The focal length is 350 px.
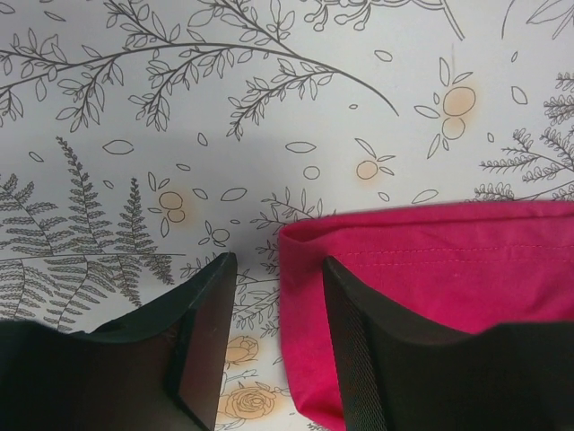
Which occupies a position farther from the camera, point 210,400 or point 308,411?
point 308,411

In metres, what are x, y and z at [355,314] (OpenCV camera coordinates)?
(0.018, 0.023, 0.085)

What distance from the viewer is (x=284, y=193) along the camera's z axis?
0.141 metres

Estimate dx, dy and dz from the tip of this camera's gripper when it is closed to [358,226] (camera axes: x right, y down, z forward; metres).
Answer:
(0.035, -0.015, 0.000)

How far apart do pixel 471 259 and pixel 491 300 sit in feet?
0.093

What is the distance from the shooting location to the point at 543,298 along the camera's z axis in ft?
0.563

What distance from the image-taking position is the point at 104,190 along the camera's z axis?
0.133 metres

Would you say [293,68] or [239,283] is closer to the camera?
[293,68]

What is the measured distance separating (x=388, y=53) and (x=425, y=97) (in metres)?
0.022

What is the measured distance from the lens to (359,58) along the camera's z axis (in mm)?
123

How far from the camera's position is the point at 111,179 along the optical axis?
0.132 m

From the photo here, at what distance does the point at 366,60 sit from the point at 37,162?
0.406ft

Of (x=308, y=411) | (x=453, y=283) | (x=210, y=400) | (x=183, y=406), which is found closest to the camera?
(x=183, y=406)

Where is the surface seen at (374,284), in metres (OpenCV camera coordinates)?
(0.043, 0.030, 0.161)

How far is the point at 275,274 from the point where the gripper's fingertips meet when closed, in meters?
0.011

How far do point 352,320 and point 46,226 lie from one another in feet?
0.402

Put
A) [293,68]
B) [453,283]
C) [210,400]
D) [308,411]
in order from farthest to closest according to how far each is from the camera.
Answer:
[308,411] > [453,283] > [293,68] > [210,400]

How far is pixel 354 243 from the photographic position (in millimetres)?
152

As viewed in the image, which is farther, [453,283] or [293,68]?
[453,283]

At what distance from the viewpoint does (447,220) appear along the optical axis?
0.502 feet

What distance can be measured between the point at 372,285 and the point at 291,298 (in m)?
0.037

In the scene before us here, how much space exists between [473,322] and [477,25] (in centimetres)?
13.6

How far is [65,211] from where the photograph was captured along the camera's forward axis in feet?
0.444

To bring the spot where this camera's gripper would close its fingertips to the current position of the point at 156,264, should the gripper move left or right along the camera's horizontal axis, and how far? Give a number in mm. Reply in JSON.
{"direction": "left", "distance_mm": 51}

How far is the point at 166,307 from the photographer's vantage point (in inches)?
3.43

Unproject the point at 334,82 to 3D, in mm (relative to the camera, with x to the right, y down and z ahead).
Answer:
(20, -49, 125)

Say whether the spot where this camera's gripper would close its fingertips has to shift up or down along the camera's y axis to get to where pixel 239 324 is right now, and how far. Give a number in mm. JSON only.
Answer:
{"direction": "down", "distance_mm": 32}
